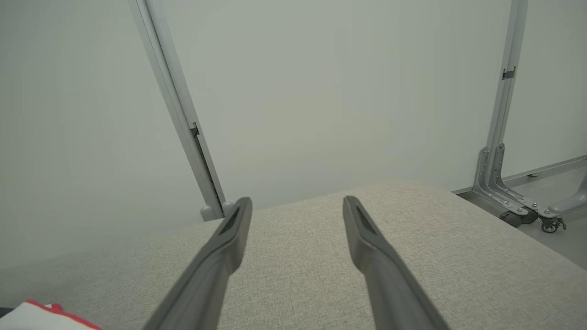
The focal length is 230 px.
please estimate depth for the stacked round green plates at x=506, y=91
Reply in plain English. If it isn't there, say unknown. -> unknown
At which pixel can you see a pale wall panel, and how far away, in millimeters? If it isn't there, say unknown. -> x=321, y=91, 648 mm
